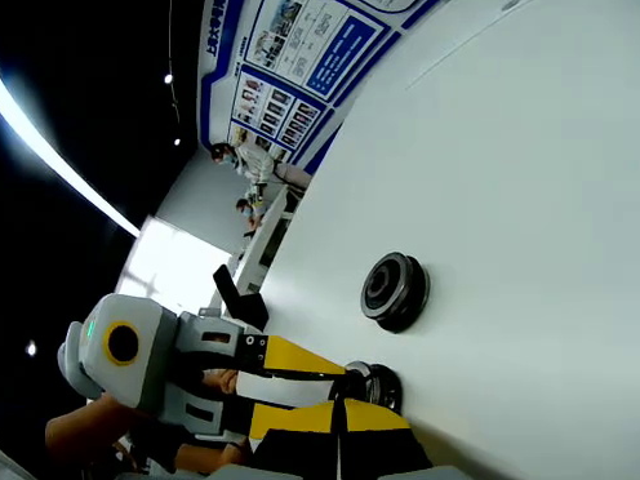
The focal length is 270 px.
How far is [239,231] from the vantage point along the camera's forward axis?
4.29 metres

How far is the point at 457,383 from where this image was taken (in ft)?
0.29

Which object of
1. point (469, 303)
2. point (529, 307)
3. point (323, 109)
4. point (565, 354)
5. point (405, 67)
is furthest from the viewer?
point (323, 109)

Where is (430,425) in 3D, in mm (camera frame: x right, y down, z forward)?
(46, 77, 88)

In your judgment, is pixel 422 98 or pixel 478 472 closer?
pixel 478 472

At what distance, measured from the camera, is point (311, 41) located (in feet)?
6.41

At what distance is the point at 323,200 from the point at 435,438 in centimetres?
46.3

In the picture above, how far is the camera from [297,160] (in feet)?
12.61

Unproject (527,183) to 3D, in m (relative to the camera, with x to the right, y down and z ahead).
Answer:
(0.099, -0.031, 0.104)

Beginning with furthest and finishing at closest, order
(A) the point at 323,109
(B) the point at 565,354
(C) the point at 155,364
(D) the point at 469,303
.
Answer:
(A) the point at 323,109
(C) the point at 155,364
(D) the point at 469,303
(B) the point at 565,354

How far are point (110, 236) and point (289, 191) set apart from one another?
2969mm

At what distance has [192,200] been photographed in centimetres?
415.3

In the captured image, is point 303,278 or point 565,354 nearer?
point 565,354

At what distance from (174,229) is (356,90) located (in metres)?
3.32

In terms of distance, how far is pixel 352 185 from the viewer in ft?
1.26

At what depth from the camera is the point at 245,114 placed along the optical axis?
3.20 m

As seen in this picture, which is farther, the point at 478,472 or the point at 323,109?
the point at 323,109

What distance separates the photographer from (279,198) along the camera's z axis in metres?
2.12

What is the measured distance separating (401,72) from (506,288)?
22.81 inches

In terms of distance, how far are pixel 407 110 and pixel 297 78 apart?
2.58 meters

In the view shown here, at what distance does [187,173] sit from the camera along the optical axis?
4215mm

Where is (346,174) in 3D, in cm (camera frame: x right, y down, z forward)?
(4.3, -11.0, 44.8)

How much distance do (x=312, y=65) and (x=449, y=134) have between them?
2.57m
